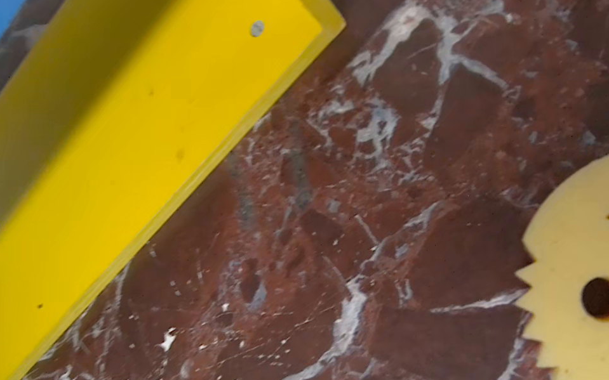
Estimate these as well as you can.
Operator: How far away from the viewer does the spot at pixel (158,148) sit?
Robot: The estimated depth of the spot at pixel (158,148) from the camera is 306 millimetres.
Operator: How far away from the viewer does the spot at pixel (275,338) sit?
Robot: The estimated depth of the spot at pixel (275,338) from the camera is 249 millimetres.
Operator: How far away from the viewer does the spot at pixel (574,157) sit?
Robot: The estimated depth of the spot at pixel (574,157) from the camera is 187 millimetres.
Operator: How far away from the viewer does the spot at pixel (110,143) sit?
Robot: The estimated depth of the spot at pixel (110,143) from the camera is 330 millimetres.
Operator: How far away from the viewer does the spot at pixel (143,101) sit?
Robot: The estimated depth of the spot at pixel (143,101) from the camera is 320 millimetres.
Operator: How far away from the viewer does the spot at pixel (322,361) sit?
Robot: The estimated depth of the spot at pixel (322,361) from the camera is 232 millimetres.
